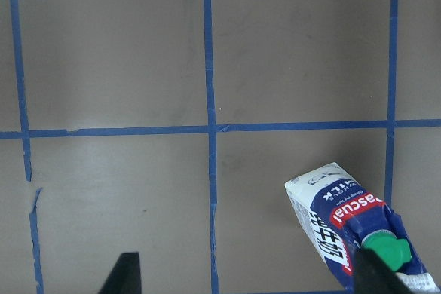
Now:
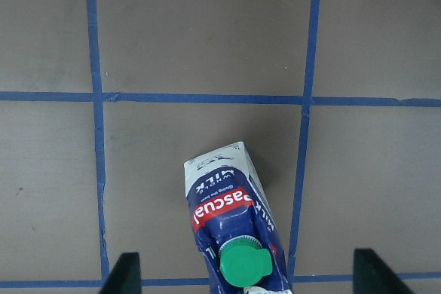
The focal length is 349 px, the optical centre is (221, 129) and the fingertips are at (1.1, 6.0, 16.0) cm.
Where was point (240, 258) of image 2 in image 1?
[383, 247]
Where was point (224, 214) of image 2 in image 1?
[361, 213]
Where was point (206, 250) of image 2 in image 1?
[354, 242]
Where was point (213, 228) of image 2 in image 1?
[354, 225]
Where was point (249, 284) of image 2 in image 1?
[393, 270]
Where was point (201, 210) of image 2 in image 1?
[341, 211]
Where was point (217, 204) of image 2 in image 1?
[353, 206]
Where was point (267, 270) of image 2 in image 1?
[406, 257]
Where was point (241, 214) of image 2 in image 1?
[377, 212]
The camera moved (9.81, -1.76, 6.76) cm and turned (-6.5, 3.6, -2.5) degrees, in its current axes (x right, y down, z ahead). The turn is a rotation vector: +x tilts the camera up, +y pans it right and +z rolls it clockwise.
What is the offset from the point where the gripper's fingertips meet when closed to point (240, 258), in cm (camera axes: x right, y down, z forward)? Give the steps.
Same point in image 1: (383, 247)
Lens distortion: small
Corrected for the turn = (383, 247) rotated by (6.5, -3.6, 2.5) degrees = (348, 208)
Disparity in x = 348 - 240 = 108 px
Pixels from centre = 348 - 221 = 127 px
Depth = (focal length * move right - pixels from centre * move ahead) / disparity = (349 * 9.81 - 127 * 6.76) / 108 = (3423.69 - 858.52) / 108 = 2565.17 / 108 = 23.8 cm
Right of the camera = (x - centre x) * depth / focal length = (240 - 221) * 23.8 / 349 = 1.3 cm
Down from the camera = (y - centre y) * depth / focal length = (258 - 129) * 23.8 / 349 = 8.8 cm
From the fingertips = (right, down, depth) - fingertips = (1.3, 8.8, 23.8) - (1.1, 6.0, 16.0) = (0.2, 2.8, 7.8) cm
Between the fingers? no
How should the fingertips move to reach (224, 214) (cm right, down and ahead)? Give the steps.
Same point in image 1: (361, 213)
Lens distortion: small
Corrected for the turn = (361, 213) rotated by (6.5, -3.6, 2.5) degrees = (331, 176)
Disparity in x = 331 - 224 = 107 px
Pixels from centre = 331 - 221 = 110 px
Depth = (focal length * move right - pixels from centre * move ahead) / disparity = (349 * 9.81 - 110 * 6.76) / 107 = (3423.69 - 743.6) / 107 = 2680.09 / 107 = 25.0 cm
Right of the camera = (x - centre x) * depth / focal length = (224 - 221) * 25.0 / 349 = 0.2 cm
Down from the camera = (y - centre y) * depth / focal length = (214 - 129) * 25.0 / 349 = 6.1 cm
From the fingertips = (right, down, depth) - fingertips = (0.2, 6.1, 25.0) - (1.1, 6.0, 16.0) = (-0.9, 0.1, 9.0) cm
Between the fingers? no
